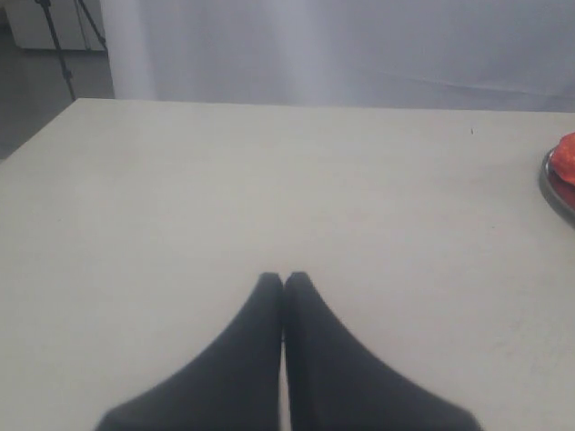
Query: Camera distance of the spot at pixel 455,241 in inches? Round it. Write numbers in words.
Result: Sixteen inches.
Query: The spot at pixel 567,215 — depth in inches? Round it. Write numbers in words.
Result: Seventeen inches.
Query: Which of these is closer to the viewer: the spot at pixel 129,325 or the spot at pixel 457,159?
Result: The spot at pixel 129,325.
